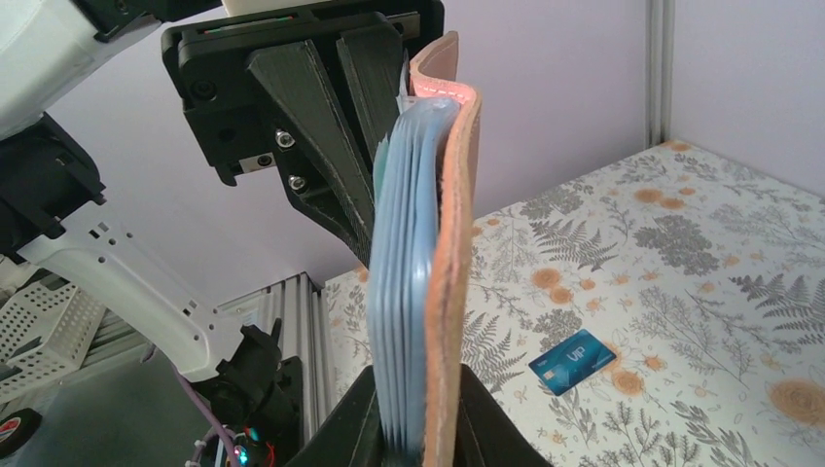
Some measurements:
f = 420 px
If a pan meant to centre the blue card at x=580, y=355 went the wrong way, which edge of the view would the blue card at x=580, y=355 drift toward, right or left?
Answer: Right.
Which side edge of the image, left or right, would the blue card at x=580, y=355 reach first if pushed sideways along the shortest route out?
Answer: Right.
